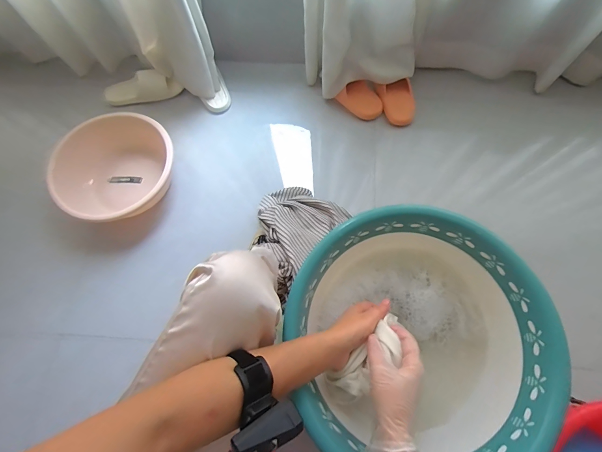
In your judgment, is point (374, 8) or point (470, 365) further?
point (374, 8)

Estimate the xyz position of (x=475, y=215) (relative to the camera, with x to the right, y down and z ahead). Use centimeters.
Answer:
(108.8, -6.5, 183.9)

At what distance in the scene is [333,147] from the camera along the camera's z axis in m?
1.42

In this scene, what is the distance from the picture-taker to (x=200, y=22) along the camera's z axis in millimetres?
838

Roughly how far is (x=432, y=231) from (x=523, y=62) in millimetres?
884

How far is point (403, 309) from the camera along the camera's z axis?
1.699ft

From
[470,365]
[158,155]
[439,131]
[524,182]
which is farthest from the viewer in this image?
[524,182]

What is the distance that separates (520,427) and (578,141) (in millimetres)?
1355

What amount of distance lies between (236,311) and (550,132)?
4.945ft

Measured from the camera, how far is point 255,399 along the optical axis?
0.33 m

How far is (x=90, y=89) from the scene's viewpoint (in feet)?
3.49

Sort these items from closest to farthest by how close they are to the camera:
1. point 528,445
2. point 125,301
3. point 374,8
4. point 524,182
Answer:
point 528,445 < point 374,8 < point 125,301 < point 524,182

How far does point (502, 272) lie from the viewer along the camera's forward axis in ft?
1.48

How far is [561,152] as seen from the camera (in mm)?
1286

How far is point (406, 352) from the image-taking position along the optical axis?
0.39m

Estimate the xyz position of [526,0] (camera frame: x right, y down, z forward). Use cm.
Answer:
(61.0, -60.8, 76.8)

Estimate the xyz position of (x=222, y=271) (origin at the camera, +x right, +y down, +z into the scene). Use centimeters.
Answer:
(-9.0, 5.2, 35.9)

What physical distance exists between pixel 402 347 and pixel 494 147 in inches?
54.47

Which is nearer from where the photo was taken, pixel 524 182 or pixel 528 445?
pixel 528 445

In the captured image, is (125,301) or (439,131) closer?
(125,301)

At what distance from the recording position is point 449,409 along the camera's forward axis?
47.3 centimetres

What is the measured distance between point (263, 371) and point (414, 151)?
1.41 metres

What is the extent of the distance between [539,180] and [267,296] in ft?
5.62
